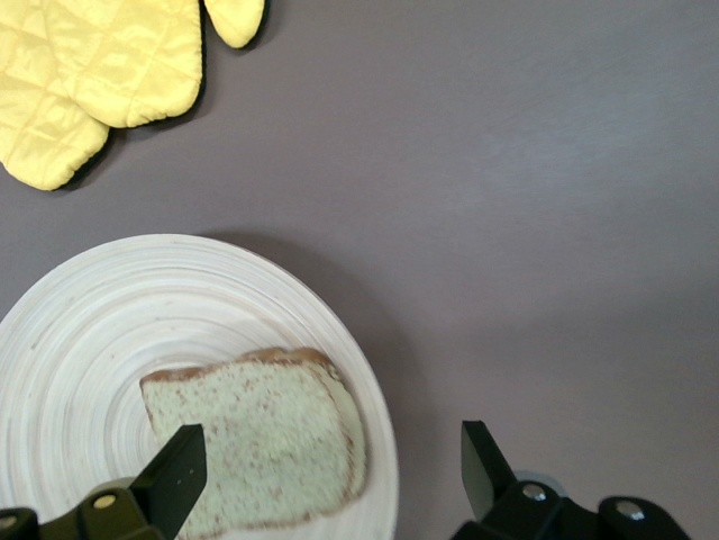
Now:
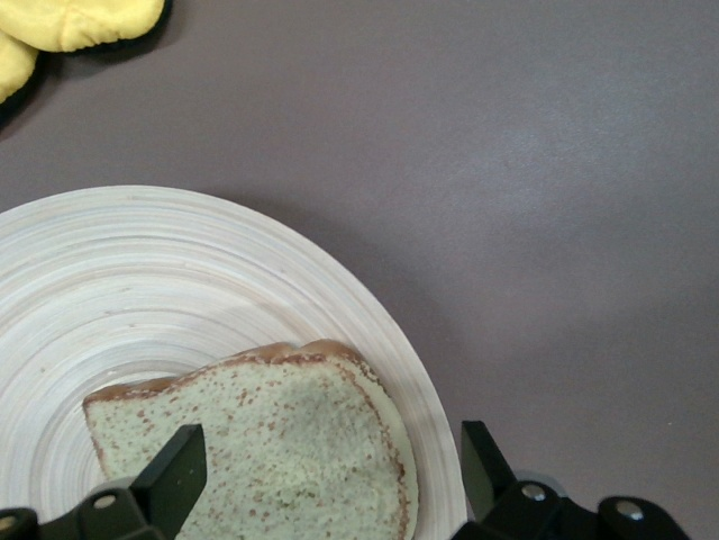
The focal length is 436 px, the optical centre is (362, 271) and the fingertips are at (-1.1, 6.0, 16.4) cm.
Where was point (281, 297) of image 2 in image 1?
[276, 315]
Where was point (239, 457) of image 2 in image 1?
[244, 426]
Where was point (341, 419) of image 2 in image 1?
[311, 405]
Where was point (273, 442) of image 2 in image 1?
[266, 417]
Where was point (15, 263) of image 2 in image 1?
[95, 283]
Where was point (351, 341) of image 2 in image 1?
[323, 349]
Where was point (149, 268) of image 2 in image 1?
[185, 289]
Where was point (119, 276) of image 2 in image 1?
[165, 293]
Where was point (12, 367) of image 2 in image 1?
[93, 353]
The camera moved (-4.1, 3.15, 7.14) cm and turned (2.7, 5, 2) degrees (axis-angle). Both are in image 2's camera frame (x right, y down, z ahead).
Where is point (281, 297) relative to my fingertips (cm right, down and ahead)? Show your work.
Match in image 1: (276, 315)
Lens distortion: small
Without the rotation = (276, 315) rotated by (-2.7, -5, -2) degrees = (237, 341)
Shift in x = 237 − 281 = -44 px
Pixels from centre = 237 − 362 = -125 px
Depth = (focal length × move right − pixels from centre × move ahead) / shift = (436 × (-4.1) − (-125) × 7.14) / (-44) = (-1787.6 − (-892.5)) / (-44) = -895.1 / (-44) = 20.3 cm
Right of the camera = (x − centre x) × depth / focal length = (281 − 362) × 20.3 / 436 = -3.8 cm
Down from the camera = (y − centre y) × depth / focal length = (297 − 271) × 20.3 / 436 = 1.2 cm
Offset = (right, down, depth) − fingertips = (-3.8, 1.2, 20.3) − (-1.1, 6.0, 16.4) = (-2.7, -4.8, 3.9) cm
Between the fingers? no
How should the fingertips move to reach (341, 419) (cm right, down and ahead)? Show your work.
Match in image 1: (311, 405)
Lens distortion: small
Without the rotation = (311, 405) rotated by (-2.7, -5, -2) degrees = (276, 432)
Shift in x = 276 − 341 = -65 px
Pixels from centre = 276 − 362 = -86 px
Depth = (focal length × move right − pixels from centre × move ahead) / shift = (436 × (-4.1) − (-86) × 7.14) / (-65) = (-1787.6 − (-614.04)) / (-65) = -1173.56 / (-65) = 18.1 cm
Right of the camera = (x − centre x) × depth / focal length = (341 − 362) × 18.1 / 436 = -0.9 cm
Down from the camera = (y − centre y) × depth / focal length = (419 − 271) × 18.1 / 436 = 6.1 cm
Offset = (right, down, depth) − fingertips = (-0.9, 6.1, 18.1) − (-1.1, 6.0, 16.4) = (0.2, 0.1, 1.7) cm
Between the fingers? no
